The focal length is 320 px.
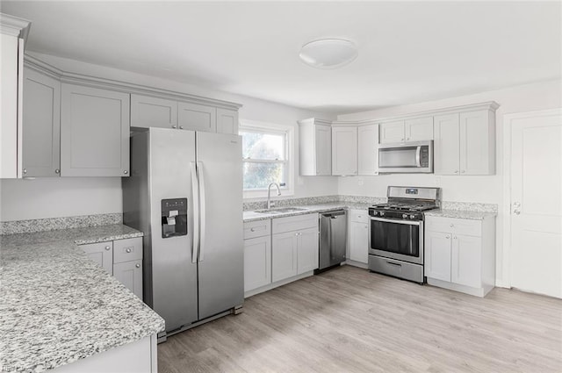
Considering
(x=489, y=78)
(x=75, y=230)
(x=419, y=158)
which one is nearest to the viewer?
(x=75, y=230)

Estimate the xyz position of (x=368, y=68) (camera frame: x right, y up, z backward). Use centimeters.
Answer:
(84, 114, -312)

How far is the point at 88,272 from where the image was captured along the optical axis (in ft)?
5.30

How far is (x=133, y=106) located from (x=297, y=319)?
8.18 ft

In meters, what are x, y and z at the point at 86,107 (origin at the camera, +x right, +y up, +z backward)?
(-1.62, 0.66, -2.69)

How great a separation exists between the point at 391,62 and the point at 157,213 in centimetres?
246

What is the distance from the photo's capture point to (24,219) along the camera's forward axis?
2654 mm

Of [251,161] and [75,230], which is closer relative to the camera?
[75,230]

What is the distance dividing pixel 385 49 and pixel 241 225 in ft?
6.66

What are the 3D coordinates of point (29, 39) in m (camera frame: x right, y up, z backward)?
(-1.91, 1.12, -2.46)

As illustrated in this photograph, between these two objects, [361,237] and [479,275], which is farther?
[361,237]

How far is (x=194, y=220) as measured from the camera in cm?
281

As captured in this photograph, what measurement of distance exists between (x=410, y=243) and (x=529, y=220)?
1325 millimetres

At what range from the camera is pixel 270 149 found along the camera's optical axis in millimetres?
4652

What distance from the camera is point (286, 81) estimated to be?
353cm

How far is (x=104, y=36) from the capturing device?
2.40m

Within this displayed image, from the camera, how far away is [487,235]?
12.3 feet

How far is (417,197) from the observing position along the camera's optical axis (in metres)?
4.57

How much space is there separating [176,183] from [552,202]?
4.00 meters

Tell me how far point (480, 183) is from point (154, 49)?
3.99 metres

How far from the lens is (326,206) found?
15.5 ft

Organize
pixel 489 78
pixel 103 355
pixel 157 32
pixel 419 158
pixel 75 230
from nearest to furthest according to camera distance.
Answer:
pixel 103 355 < pixel 157 32 < pixel 75 230 < pixel 489 78 < pixel 419 158

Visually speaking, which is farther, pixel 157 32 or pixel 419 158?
pixel 419 158
